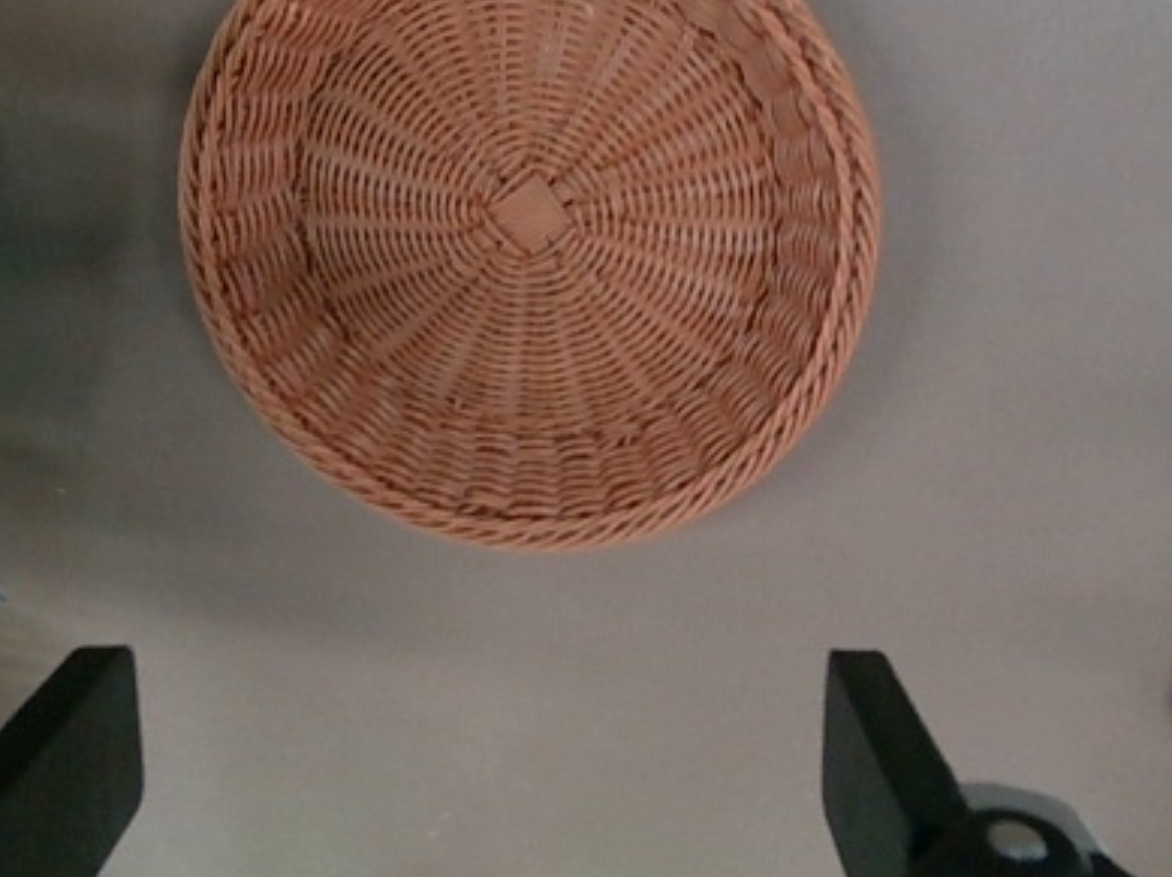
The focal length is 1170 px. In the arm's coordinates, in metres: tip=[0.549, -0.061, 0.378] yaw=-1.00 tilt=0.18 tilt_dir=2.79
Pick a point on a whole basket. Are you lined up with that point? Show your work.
Whole basket: pixel (528, 203)
Where the gripper would land: (660, 191)
Offset right in the image ~ -0.059 m
Offset up in the image ~ -0.009 m
Image right, in the arm's axes = (cos(yaw), sin(yaw)) = (cos(-1.00), sin(-1.00)) = (0.540, -0.841)
Image up, in the arm's axes = (-sin(yaw), cos(yaw)) = (0.841, 0.540)
Move = offset right * image right + offset up * image up = -0.059 * (0.540, -0.841) + (-0.009) * (0.841, 0.540) = (-0.039, 0.045) m
Goal = tip + move = (0.549, -0.061) + (-0.039, 0.045) = (0.510, -0.016) m
Distance to move = sqrt((-0.039)**2 + 0.045**2) = 0.060 m
Lined up (within 0.02 m)? 0.060 >= 0.02, so no
